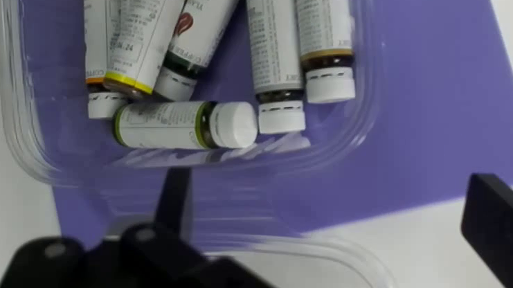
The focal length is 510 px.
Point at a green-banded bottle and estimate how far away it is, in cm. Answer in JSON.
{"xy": [163, 125], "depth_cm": 25.2}
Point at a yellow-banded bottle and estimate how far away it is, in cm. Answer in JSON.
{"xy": [150, 28], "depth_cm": 24.3}
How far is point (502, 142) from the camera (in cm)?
22.1
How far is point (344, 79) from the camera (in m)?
0.227
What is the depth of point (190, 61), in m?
0.256
